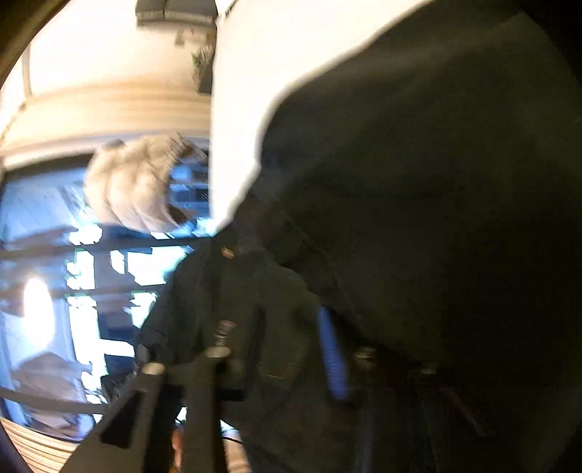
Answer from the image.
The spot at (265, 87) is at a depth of 9.2 in.
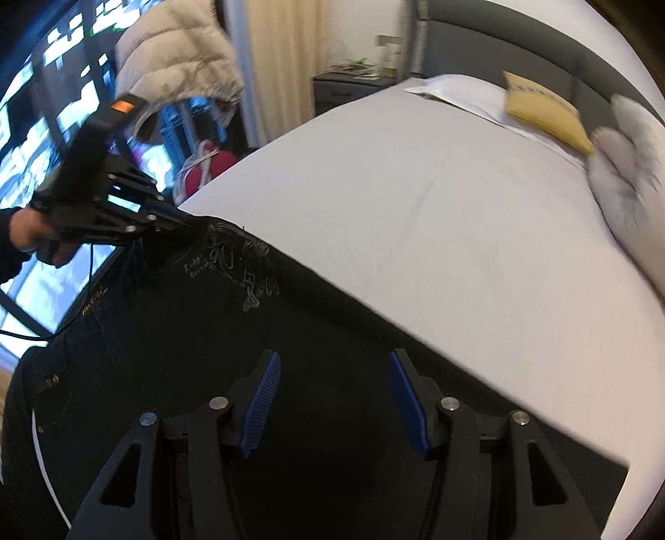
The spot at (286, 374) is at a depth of 7.4 in.
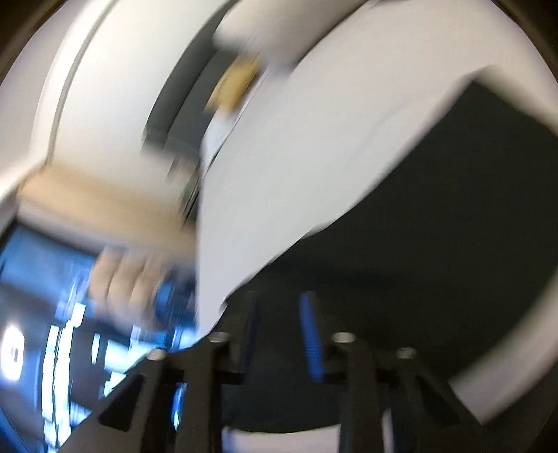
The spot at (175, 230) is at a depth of 78.9 in.
